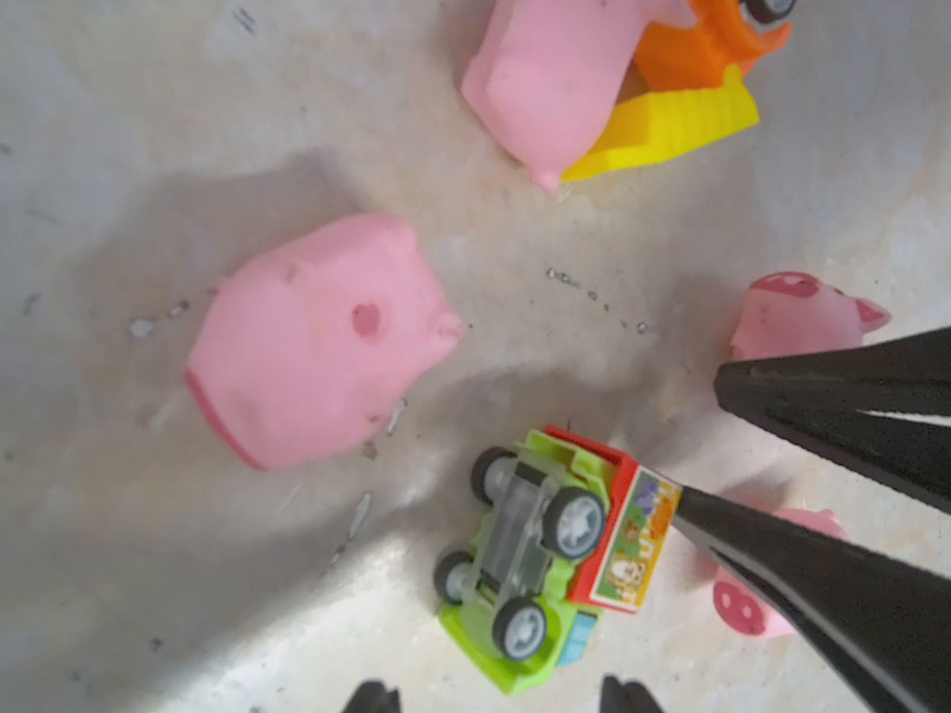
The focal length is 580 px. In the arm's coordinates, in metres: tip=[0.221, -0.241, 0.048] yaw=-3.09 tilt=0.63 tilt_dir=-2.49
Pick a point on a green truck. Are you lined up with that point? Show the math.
Green truck: at (532, 565)
Going straight down, the gripper lands at: (396, 589)
Offset right in the picture ~ 0.018 m
Offset up in the picture ~ 0.011 m
Picture right, in the arm's axes = (cos(yaw), sin(yaw)) = (cos(-3.09), sin(-3.09)) = (-0.999, -0.052)
Picture up, in the arm's axes = (-sin(yaw), cos(yaw)) = (0.052, -0.999)
Move = offset right * picture right + offset up * picture up = 0.018 * (-0.999, -0.052) + 0.011 * (0.052, -0.999) = (-0.017, -0.012) m
New position = tip + move = (0.221, -0.241) + (-0.017, -0.012) = (0.204, -0.253) m
Distance to move = sqrt((-0.017)**2 + (-0.012)**2) = 0.021 m
Lined up (within 0.02 m)? 0.021 >= 0.02, so no
